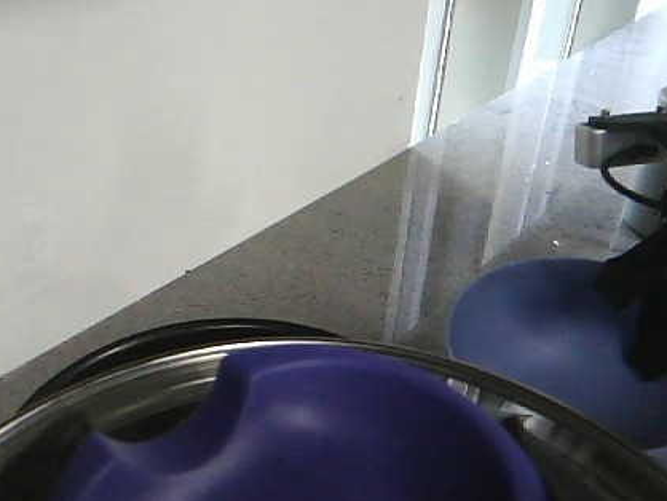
Measure the surface at x=398, y=406 to the surface at x=595, y=122, straight line. 411 millimeters
Is the surface at x=595, y=122 farther from the camera than the surface at x=248, y=410, or is it the other way around? the surface at x=595, y=122
Estimate, in the real 3D scene, the distance from the surface at x=562, y=316 to the surface at x=208, y=39. 310 millimeters
